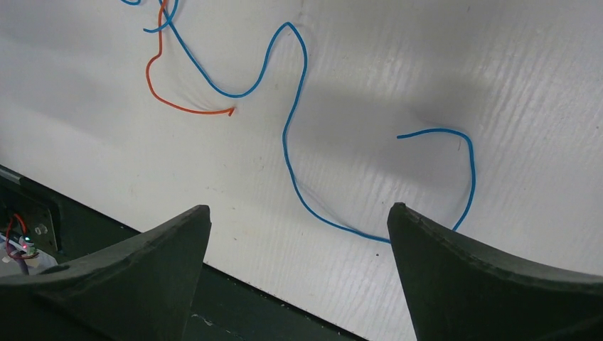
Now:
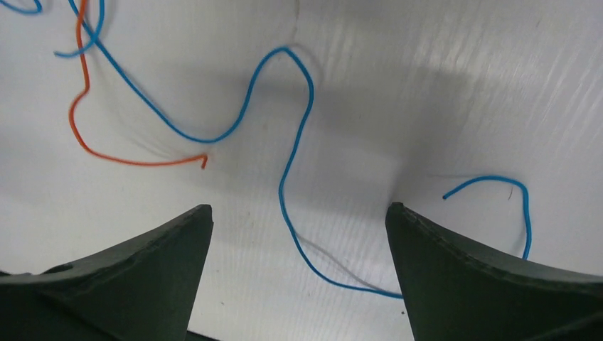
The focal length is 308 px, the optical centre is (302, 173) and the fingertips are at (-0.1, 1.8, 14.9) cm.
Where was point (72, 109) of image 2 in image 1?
[148, 65]
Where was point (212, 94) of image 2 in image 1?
[241, 61]
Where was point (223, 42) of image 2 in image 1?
[251, 22]
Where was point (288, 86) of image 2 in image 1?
[293, 55]
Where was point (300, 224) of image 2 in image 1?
[299, 169]
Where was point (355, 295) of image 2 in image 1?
[340, 233]
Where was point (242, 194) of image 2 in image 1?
[257, 139]
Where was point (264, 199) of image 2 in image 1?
[272, 145]
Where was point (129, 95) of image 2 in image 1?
[186, 60]
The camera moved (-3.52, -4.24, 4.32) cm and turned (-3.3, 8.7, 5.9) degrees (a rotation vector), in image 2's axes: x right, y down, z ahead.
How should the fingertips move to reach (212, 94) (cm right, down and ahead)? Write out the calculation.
In image 1: (241, 61)
Lens distortion: small
With the camera's turn undone = (241, 61) rotated by (3.3, -8.7, -5.9) degrees = (175, 45)
Shift in y = 45 - 94 = -49 px
Pixels from centre = 45 - 173 = -128 px
Depth = (focal length · move down - pixels from centre · move ahead) / shift = (308 · (-4.24) - (-128) · 4.32) / (-49) = (-1305.92 - (-552.96)) / (-49) = -752.96 / (-49) = 15.4 cm
Right of the camera = (x - centre x) · depth / focal length = (212 - 302) · 15.4 / 308 = -4.5 cm
Down from the camera = (y - centre y) · depth / focal length = (94 - 173) · 15.4 / 308 = -4.0 cm
From the fingertips = (right, down, depth) - fingertips = (-4.5, -4.0, 15.4) - (-0.1, 1.8, 14.9) = (-4.4, -5.8, 0.5) cm
Would closing now pinch that exact spot? no
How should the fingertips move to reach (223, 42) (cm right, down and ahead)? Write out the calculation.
In image 1: (251, 22)
Lens distortion: small
With the camera's turn undone = (251, 22) rotated by (3.3, -8.7, -5.9) degrees = (181, 1)
Shift in x = 181 - 223 = -42 px
Pixels from centre = 181 - 302 = -121 px
Depth = (focal length · move right - pixels from centre · move ahead) / shift = (308 · (-3.52) - (-121) · 4.32) / (-42) = (-1084.16 - (-522.72)) / (-42) = -561.44 / (-42) = 13.4 cm
Right of the camera = (x - centre x) · depth / focal length = (223 - 302) · 13.4 / 308 = -3.4 cm
Down from the camera = (y - centre y) · depth / focal length = (42 - 173) · 13.4 / 308 = -5.7 cm
From the fingertips = (right, down, depth) - fingertips = (-3.4, -5.7, 13.4) - (-0.1, 1.8, 14.9) = (-3.3, -7.5, -1.5) cm
Would closing now pinch that exact spot? no
